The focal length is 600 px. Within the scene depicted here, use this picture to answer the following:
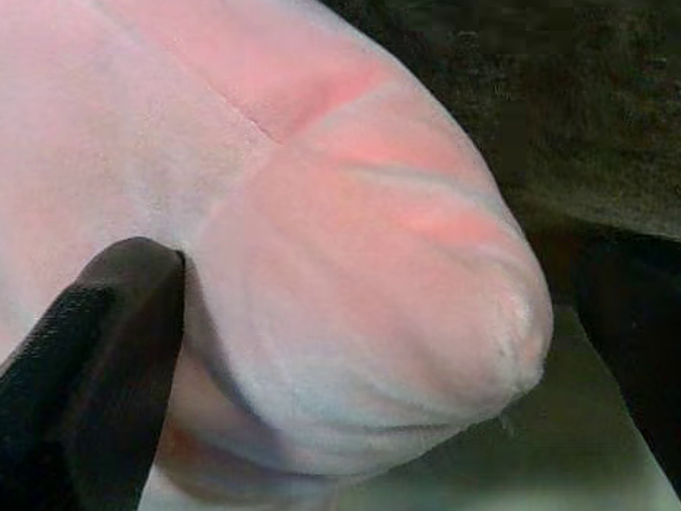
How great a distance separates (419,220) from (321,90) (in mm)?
26

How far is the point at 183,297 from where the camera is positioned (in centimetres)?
9.4

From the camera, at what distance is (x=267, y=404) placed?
9.2 cm

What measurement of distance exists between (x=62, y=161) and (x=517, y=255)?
0.261 feet

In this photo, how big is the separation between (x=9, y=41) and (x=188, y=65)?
38 millimetres

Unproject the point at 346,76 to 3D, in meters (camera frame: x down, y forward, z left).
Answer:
(-0.027, 0.087, -0.001)

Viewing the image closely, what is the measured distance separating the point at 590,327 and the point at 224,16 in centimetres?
7.4

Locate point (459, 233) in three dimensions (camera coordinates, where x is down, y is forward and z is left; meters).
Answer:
(-0.003, 0.076, -0.015)

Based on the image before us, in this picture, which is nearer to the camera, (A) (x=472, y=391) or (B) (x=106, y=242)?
(A) (x=472, y=391)

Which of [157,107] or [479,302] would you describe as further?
[157,107]

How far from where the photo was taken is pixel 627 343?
0.276 ft

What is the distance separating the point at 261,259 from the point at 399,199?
0.023m

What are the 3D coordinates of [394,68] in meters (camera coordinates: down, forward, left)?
(-0.029, 0.089, -0.008)

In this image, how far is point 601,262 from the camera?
0.278 feet

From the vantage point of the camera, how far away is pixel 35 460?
59mm

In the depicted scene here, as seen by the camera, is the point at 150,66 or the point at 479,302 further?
the point at 150,66

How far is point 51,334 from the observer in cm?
7.0

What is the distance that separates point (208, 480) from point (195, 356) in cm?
2.7

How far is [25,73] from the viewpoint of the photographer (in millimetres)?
104

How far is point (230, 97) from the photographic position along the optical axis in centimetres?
9.0

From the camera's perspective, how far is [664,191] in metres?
0.092
